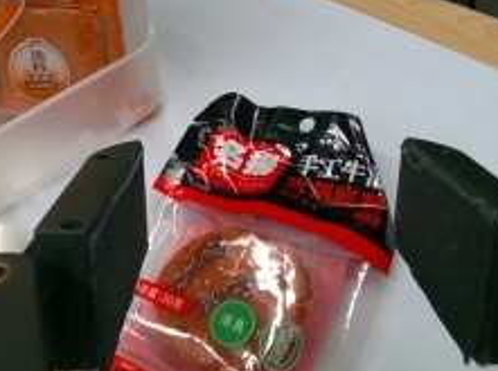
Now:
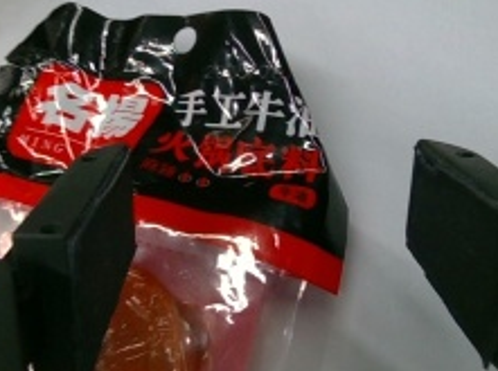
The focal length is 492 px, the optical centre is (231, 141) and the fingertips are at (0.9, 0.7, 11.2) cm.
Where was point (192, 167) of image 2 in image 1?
[308, 197]
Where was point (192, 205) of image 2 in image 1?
[308, 217]
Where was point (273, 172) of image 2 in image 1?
[356, 205]
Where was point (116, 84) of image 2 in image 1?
[261, 144]
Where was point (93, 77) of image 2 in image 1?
[247, 139]
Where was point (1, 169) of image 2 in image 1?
[189, 184]
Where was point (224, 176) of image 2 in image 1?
[327, 204]
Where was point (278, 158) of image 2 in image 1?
[359, 198]
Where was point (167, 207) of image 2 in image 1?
[294, 217]
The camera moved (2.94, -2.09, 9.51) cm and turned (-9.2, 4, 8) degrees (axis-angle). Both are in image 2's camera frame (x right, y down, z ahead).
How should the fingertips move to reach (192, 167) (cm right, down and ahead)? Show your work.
Same point in image 1: (308, 197)
Lens distortion: small
Without the rotation = (308, 197) rotated by (9.2, -4, -8) degrees = (274, 109)
Disparity in x = 274 − 192 = 82 px
Pixels from centre = 274 − 231 = 43 px
Depth = (focal length × move right − pixels from centre × move ahead) / disparity = (492 × 2.94 − 43 × 9.51) / 82 = (1446.48 − 408.93) / 82 = 1037.55 / 82 = 12.7 cm
Right of the camera = (x − centre x) × depth / focal length = (192 − 231) × 12.7 / 492 = -1.0 cm
Down from the camera = (y − centre y) × depth / focal length = (167 − 141) × 12.7 / 492 = 0.7 cm
From the fingertips = (right, down, depth) − fingertips = (-1.0, 0.7, 12.7) − (0.9, 0.7, 11.2) = (-1.9, 0.0, 1.5) cm
Would the fingertips close on that exact spot? maybe
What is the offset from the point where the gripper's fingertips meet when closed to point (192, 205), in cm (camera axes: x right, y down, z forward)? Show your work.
Same point in image 1: (308, 217)
Lens distortion: small
Without the rotation = (308, 217) rotated by (9.2, -4, -8) degrees = (277, 128)
Disparity in x = 277 − 192 = 85 px
Pixels from centre = 277 − 231 = 46 px
Depth = (focal length × move right − pixels from centre × move ahead) / disparity = (492 × 2.94 − 46 × 9.51) / 85 = (1446.48 − 437.46) / 85 = 1009.02 / 85 = 11.9 cm
Right of the camera = (x − centre x) × depth / focal length = (192 − 231) × 11.9 / 492 = -0.9 cm
Down from the camera = (y − centre y) × depth / focal length = (205 − 141) × 11.9 / 492 = 1.5 cm
From the fingertips = (right, down, depth) − fingertips = (-0.9, 1.5, 11.9) − (0.9, 0.7, 11.2) = (-1.8, 0.8, 0.7) cm
Would the fingertips close on that exact spot? maybe
